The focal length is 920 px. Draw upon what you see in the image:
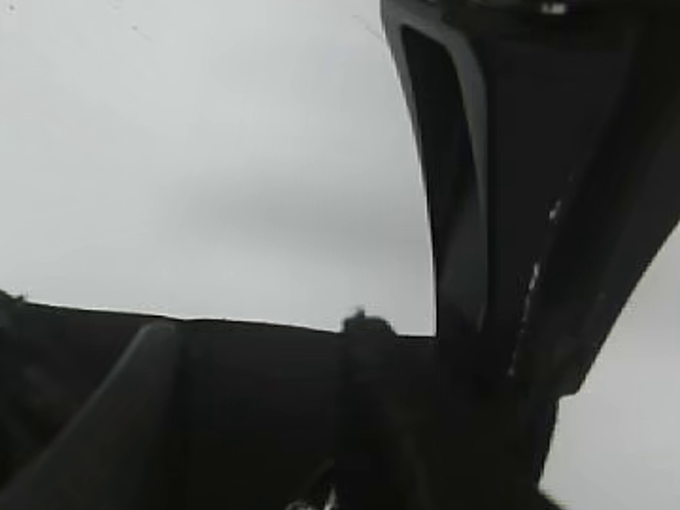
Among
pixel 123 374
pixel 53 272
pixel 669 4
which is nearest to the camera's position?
pixel 123 374

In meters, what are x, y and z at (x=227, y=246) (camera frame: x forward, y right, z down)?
(0.354, -0.043, -0.003)

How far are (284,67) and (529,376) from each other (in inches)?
9.11

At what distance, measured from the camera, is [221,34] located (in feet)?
1.223

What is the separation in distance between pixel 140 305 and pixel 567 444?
170 millimetres

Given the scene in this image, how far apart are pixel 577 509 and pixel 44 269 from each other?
21.7 centimetres

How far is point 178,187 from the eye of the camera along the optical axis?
355 mm

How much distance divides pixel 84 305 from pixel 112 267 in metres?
0.017

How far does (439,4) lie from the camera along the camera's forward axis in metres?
0.156

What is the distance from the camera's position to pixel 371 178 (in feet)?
1.221

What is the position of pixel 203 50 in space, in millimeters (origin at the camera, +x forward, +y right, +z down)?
(370, -55, -83)

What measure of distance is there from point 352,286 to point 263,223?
4.2 cm

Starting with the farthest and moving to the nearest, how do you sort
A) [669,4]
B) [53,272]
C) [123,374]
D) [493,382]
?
[53,272] > [493,382] > [669,4] > [123,374]

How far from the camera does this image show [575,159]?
0.518ft

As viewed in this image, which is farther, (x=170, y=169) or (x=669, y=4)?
(x=170, y=169)

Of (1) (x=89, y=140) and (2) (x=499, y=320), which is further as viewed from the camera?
(1) (x=89, y=140)

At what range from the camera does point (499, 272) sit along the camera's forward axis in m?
0.165

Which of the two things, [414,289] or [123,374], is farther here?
[414,289]

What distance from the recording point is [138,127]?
1.171 ft

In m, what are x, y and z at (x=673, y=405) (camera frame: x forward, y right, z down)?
(0.376, 0.129, 0.058)

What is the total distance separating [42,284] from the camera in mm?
336

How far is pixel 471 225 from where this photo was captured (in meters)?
0.177
